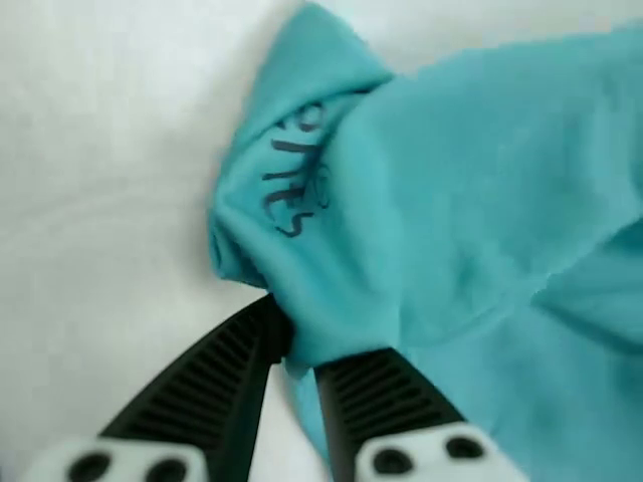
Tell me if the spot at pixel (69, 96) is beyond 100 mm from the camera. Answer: Yes.
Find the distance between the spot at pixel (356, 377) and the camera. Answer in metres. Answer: 0.101
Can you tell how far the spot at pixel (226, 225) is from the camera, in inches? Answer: 4.9
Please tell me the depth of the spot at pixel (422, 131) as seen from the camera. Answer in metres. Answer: 0.125
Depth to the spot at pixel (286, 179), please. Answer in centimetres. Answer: 12.9
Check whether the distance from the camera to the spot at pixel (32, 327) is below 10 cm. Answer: No.
